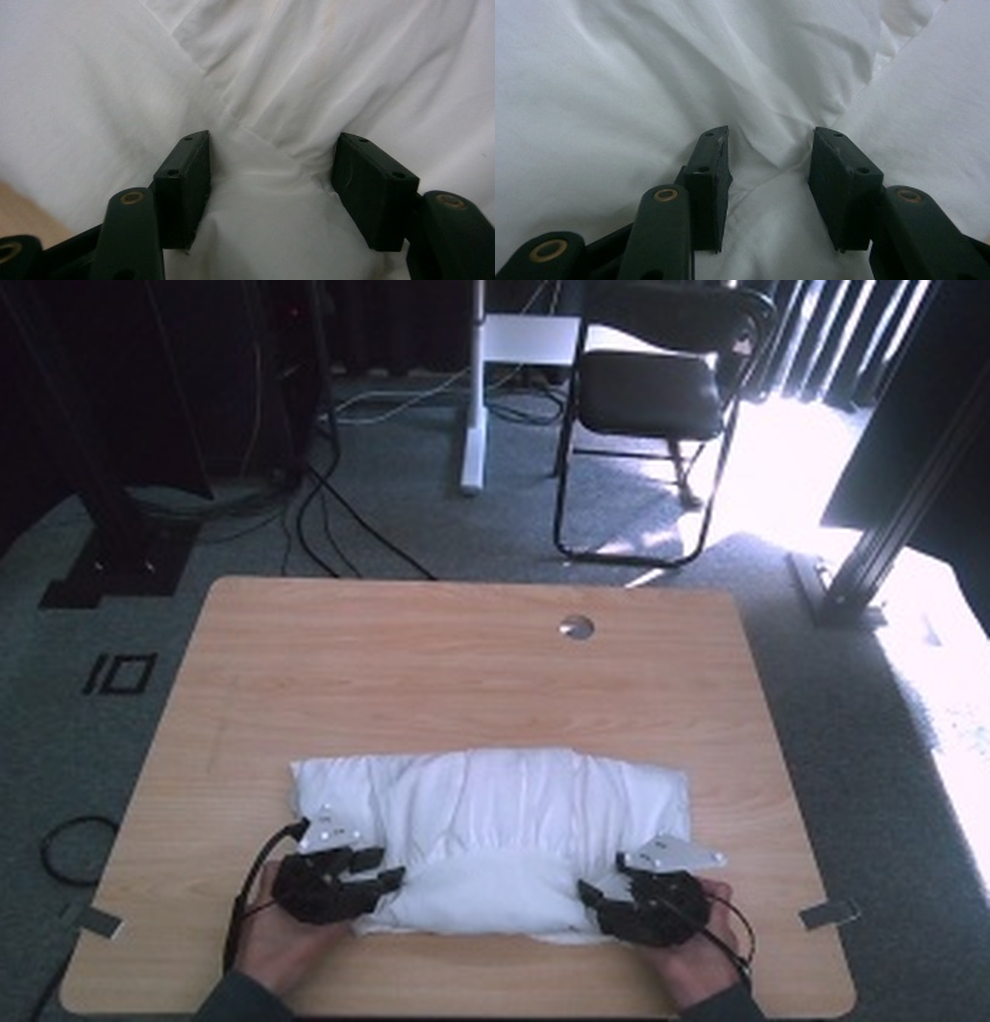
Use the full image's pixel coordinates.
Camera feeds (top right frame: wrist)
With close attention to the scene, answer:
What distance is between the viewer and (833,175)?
3.42 inches

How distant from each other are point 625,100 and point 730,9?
6.5cm

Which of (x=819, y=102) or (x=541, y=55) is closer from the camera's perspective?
(x=541, y=55)

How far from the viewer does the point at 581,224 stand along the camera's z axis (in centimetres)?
9.3

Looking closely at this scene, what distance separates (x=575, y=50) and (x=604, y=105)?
0.089 ft

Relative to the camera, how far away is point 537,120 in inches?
3.82

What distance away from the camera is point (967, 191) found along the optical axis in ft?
0.438

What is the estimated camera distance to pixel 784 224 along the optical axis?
0.316 ft

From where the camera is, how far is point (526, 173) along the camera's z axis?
91 mm

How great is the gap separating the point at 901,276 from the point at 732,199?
60mm

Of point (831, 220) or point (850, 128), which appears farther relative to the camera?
point (850, 128)

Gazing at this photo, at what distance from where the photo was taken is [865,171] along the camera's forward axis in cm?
7.9

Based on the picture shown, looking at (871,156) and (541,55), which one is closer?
(541,55)

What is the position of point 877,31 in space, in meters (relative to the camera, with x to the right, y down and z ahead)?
(0.080, -0.065, 0.161)

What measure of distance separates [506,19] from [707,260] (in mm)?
120

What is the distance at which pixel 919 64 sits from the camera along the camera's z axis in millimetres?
168

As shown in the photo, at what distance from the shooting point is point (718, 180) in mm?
82

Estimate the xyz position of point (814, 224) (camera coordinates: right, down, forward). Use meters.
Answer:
(0.026, 0.031, 0.098)

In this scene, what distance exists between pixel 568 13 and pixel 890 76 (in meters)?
0.167

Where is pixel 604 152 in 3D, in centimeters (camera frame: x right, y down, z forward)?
(-4.9, 0.4, 9.7)

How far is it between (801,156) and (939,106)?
0.331 feet
